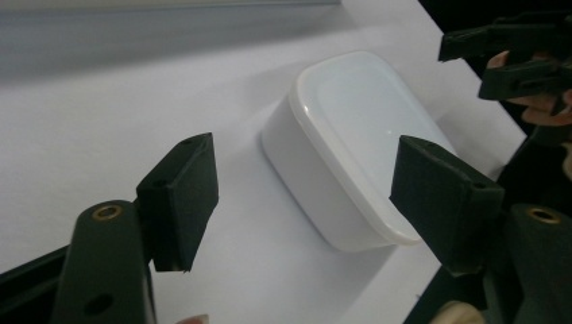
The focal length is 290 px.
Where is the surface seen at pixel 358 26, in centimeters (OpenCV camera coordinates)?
(9.1, -17.3, 37.1)

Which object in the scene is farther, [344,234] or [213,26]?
[213,26]

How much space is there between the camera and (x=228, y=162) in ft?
0.657

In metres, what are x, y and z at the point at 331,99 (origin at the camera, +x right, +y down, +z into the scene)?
(0.027, -0.038, 0.176)

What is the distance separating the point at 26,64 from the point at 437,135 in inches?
10.59

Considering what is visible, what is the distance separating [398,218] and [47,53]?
224mm

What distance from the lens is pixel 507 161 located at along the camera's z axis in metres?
0.427

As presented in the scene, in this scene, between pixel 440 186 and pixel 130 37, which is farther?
pixel 130 37

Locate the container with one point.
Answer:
(351, 142)

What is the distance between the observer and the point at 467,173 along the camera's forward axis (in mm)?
77

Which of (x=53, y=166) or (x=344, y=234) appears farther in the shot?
(x=344, y=234)

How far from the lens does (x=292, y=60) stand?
0.279 metres

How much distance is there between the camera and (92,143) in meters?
0.163

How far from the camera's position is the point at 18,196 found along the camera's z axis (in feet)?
0.449

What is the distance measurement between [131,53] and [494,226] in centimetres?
22.1

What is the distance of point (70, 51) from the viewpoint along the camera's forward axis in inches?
7.03

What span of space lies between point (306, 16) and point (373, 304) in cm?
28.9

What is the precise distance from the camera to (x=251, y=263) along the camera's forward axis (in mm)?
178
